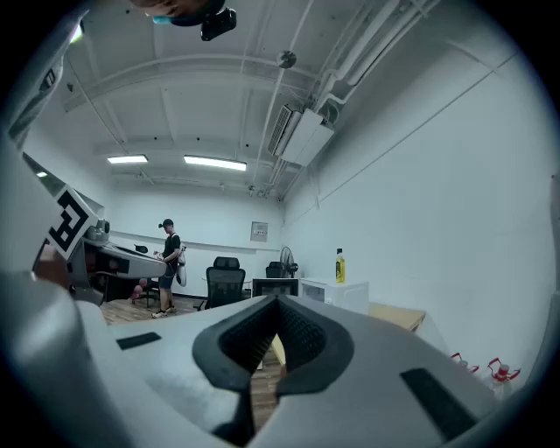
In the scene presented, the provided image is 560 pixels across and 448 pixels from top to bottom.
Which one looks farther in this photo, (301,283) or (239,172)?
(239,172)

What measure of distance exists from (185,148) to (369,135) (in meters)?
3.178

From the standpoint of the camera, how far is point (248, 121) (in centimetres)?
191.2

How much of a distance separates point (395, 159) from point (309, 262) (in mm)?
1850

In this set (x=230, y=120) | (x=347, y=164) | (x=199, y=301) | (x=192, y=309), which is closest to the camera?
(x=199, y=301)

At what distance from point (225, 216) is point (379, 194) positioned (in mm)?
3318

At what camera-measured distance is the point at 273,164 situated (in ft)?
8.915

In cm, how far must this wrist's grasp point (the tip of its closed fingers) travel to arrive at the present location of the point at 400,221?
126.3

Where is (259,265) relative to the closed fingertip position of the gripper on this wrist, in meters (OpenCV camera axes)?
(-0.524, 0.916, 3.271)

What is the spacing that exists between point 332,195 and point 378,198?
752 mm

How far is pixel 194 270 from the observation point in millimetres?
2899

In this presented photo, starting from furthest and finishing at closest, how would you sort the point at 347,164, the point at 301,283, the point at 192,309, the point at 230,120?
the point at 192,309, the point at 230,120, the point at 347,164, the point at 301,283

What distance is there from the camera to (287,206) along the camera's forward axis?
3.600 meters

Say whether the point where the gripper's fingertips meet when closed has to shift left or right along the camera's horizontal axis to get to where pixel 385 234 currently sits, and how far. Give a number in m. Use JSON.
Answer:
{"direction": "right", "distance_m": 0.950}

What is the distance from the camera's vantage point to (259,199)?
374.3 cm

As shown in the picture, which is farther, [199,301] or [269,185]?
[269,185]

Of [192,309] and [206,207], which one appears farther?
[206,207]

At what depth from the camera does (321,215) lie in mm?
2028

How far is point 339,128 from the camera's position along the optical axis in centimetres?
170.0

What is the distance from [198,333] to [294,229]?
9.611ft

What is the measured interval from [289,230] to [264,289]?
7.931ft

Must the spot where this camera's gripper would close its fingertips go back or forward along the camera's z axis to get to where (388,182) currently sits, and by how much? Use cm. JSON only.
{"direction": "forward", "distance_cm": 88.8}

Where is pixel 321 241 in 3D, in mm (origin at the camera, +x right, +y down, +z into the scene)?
(634, 201, 1943)

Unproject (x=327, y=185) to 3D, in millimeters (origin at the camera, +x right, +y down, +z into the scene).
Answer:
(752, -671, 1951)

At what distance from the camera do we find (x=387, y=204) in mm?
1002

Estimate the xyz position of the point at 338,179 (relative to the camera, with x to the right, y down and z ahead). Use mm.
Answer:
(824, -690, 1711)

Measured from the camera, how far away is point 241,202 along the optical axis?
356.9 centimetres
